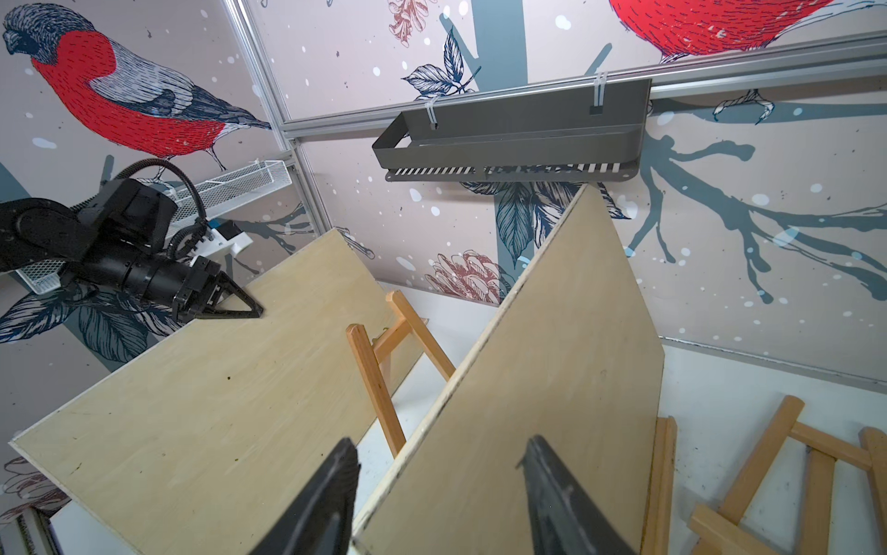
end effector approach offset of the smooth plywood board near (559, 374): 0.15 metres
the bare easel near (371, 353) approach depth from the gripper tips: 0.19 metres
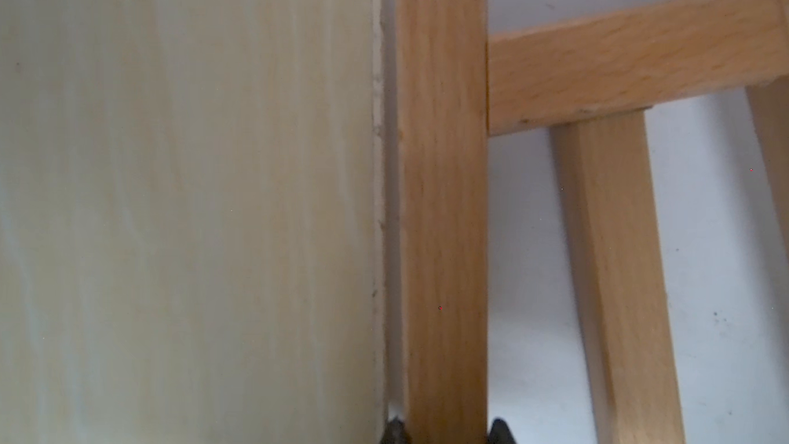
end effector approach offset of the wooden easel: 0.03 metres
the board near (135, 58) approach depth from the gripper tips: 0.03 metres
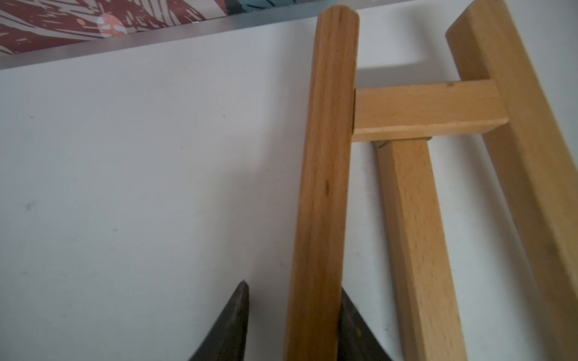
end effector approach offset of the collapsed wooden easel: 0.03 metres
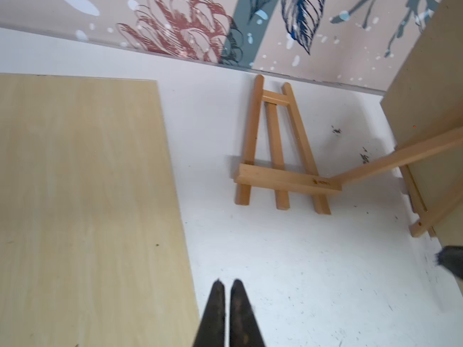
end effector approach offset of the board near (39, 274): 0.11 metres
